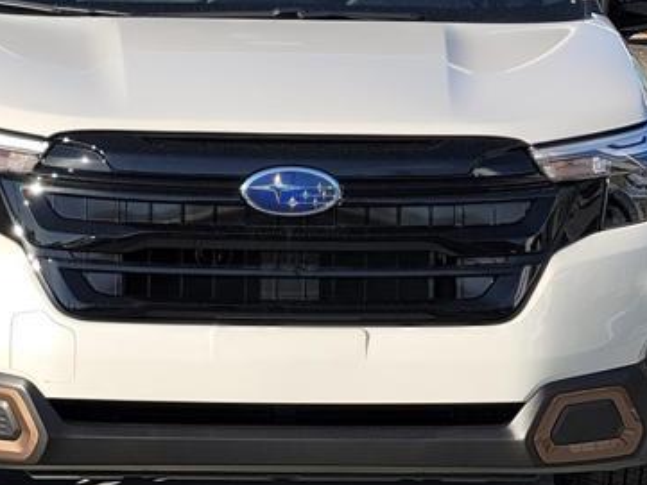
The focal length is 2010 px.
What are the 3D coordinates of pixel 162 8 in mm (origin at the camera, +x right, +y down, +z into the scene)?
(-423, -615, 5239)

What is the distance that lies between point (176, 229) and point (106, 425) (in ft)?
1.42

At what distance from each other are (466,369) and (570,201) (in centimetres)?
44

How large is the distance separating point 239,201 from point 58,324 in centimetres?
45

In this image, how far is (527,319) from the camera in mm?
4210

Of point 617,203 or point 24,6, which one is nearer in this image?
point 617,203

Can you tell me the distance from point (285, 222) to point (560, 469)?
2.60 feet

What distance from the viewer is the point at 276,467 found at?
166 inches

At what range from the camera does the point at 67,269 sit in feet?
13.7

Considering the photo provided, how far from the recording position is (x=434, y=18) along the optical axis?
17.2ft

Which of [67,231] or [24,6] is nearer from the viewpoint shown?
[67,231]

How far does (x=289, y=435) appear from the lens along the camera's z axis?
4.18 metres

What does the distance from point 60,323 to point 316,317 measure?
0.53 meters

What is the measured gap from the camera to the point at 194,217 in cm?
418

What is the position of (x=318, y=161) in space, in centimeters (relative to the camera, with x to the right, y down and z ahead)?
(-1, -17, 422)

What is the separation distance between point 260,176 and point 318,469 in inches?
24.6

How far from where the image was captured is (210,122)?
4.22 meters

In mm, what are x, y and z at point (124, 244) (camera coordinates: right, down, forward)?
(-414, 4, 4171)

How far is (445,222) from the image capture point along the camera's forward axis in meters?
4.23

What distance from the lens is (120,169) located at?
165 inches

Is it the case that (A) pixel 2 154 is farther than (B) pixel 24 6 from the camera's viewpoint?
No
